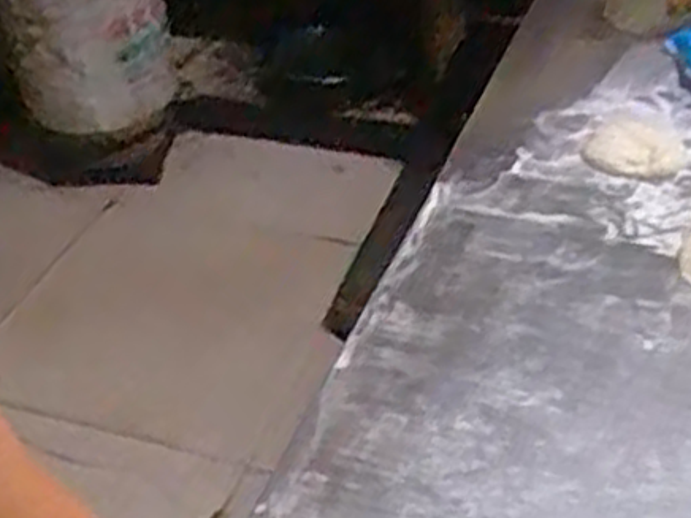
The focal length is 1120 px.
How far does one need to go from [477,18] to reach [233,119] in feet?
2.859

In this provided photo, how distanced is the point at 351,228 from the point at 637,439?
163.5 centimetres

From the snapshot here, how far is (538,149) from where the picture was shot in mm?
1038

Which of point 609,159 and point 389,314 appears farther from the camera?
point 609,159

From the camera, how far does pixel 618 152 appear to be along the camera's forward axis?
99.9cm

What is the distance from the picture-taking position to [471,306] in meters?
0.880

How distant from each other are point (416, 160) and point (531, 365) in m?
1.513

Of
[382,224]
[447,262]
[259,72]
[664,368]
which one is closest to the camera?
[664,368]

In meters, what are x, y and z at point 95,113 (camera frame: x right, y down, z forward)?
(-0.541, -0.316, 2.434)

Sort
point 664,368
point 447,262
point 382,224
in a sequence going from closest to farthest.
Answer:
point 664,368, point 447,262, point 382,224

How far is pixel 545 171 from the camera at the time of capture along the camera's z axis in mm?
1000

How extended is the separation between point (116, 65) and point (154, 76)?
12.1cm

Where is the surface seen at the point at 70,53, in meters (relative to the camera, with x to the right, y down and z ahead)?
(-0.575, -0.431, 2.351)

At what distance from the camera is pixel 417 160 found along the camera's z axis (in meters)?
2.308

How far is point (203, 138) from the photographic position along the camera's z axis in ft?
8.267

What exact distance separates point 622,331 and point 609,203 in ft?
0.506

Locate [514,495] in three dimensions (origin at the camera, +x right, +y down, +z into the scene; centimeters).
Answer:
(11.0, 15.4, 72.4)

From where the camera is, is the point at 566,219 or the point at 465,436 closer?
the point at 465,436

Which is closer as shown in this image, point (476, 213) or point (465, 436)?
point (465, 436)

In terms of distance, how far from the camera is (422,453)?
2.490ft

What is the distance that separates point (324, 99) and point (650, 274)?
5.690 ft

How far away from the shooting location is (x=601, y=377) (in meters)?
0.803

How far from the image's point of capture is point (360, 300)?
226.3 centimetres
